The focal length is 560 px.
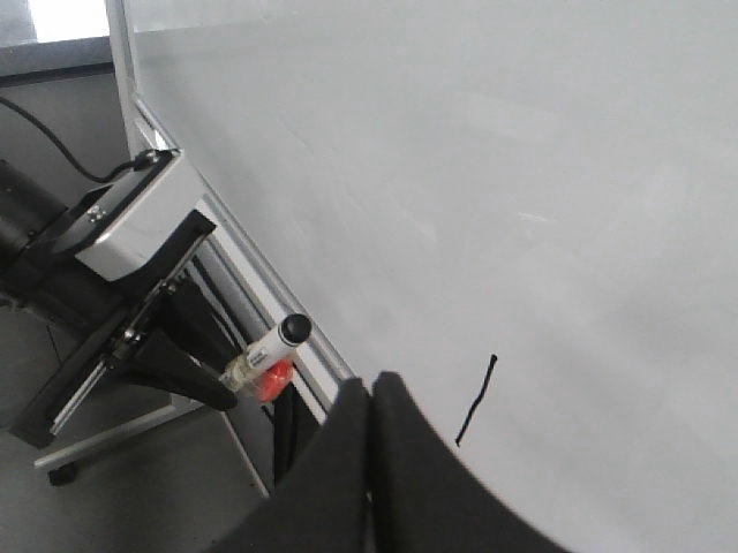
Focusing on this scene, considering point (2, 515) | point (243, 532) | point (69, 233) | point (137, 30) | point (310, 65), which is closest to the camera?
point (243, 532)

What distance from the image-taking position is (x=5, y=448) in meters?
1.264

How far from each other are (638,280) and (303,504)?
16.7 cm

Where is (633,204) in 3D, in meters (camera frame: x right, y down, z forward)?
(0.089, -0.021, 0.195)

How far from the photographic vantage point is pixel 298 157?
39.8 centimetres

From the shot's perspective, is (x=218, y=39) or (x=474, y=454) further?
(x=218, y=39)

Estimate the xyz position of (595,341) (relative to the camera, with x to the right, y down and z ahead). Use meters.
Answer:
(0.087, 0.030, 0.222)

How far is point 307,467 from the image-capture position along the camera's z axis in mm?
78

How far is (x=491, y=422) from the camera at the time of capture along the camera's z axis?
29.2 centimetres

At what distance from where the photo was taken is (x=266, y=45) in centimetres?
39.6

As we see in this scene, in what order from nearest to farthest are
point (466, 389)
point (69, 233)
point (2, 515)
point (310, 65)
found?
point (69, 233) → point (466, 389) → point (310, 65) → point (2, 515)

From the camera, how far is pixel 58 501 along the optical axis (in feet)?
3.915

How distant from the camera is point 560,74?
206 mm

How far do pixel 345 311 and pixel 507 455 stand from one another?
15.6 cm

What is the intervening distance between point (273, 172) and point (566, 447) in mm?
292

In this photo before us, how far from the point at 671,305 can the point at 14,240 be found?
285 mm

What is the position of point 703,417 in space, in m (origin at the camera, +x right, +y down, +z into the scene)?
(0.113, 0.052, 0.195)

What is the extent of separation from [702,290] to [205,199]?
519 mm

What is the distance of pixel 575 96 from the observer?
203 mm

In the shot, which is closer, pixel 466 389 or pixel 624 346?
pixel 624 346

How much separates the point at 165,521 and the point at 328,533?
51.68 inches

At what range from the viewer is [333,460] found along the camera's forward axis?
80 mm

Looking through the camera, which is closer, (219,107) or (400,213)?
(400,213)
